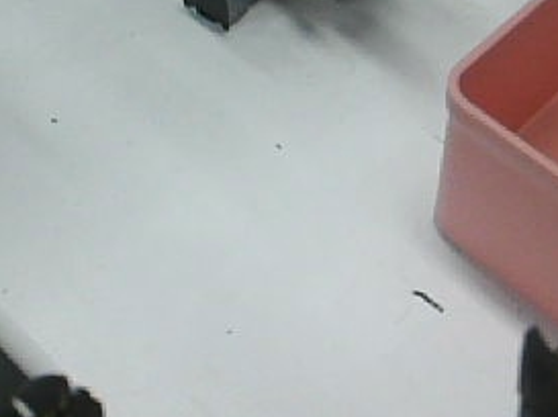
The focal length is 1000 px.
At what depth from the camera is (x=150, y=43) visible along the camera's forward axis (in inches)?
19.77

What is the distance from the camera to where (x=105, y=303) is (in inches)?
16.94

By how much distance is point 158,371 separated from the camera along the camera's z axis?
416 mm

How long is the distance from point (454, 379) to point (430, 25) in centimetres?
19.2

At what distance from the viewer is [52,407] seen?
0.101 meters

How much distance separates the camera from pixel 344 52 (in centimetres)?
50.6

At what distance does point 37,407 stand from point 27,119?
0.390 m

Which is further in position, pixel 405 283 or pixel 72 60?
pixel 72 60

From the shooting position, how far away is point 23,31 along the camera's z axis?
1.645 ft

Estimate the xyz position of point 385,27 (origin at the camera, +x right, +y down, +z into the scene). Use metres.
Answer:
(0.055, -0.093, 0.515)

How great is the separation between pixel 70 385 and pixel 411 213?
362 mm

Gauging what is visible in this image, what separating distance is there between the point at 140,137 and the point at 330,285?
0.115 meters

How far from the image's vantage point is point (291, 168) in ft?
1.539

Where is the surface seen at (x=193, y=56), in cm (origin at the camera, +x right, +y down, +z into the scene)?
(-4.3, -7.6, 50.0)

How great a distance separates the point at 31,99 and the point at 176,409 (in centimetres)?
17.0

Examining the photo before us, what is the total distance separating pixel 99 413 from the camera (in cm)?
11.4

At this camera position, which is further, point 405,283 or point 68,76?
point 68,76

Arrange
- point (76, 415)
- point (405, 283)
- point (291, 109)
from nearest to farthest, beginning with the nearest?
point (76, 415), point (405, 283), point (291, 109)

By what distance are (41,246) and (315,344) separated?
0.127m

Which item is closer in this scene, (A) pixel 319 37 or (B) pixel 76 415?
(B) pixel 76 415

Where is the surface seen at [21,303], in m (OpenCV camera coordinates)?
(-0.109, 0.040, 0.428)

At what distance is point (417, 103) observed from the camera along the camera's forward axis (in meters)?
0.491

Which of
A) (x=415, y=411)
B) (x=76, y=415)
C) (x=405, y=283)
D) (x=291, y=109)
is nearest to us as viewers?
(x=76, y=415)
